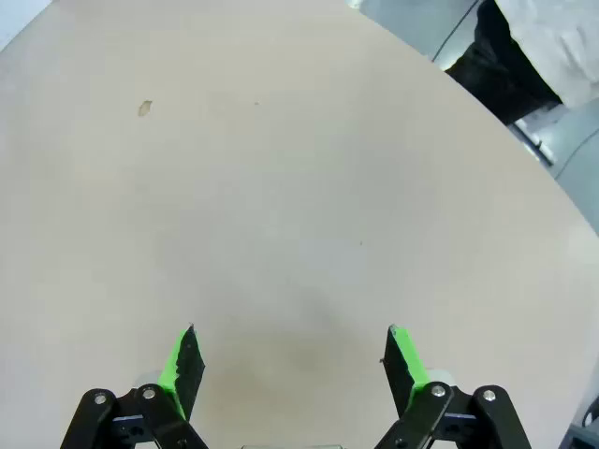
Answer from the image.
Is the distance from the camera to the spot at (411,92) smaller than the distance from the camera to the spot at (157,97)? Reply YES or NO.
NO.
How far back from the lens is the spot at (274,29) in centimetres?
29.0
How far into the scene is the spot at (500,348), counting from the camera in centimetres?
27.8
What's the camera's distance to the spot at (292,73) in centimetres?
28.4
